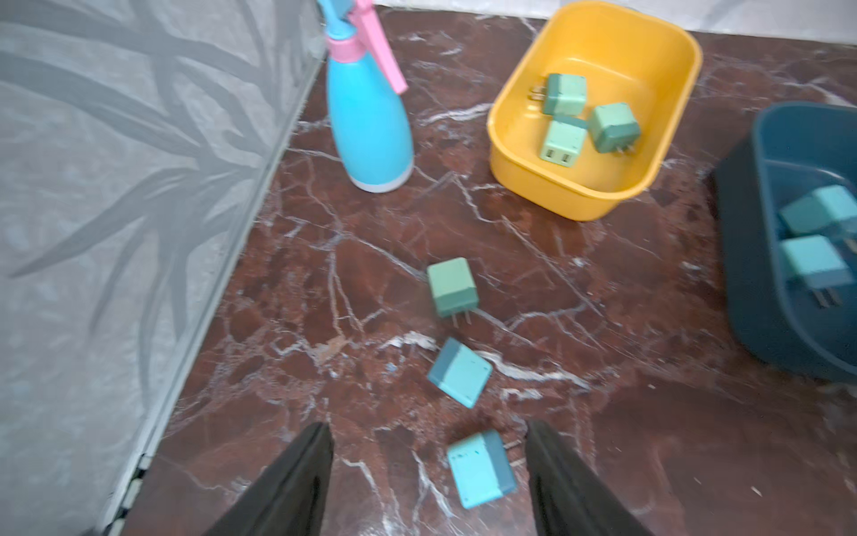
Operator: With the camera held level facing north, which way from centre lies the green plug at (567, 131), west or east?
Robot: east
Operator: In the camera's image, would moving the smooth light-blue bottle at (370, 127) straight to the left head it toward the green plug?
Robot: no
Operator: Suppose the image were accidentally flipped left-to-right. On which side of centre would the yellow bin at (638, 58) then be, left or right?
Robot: left
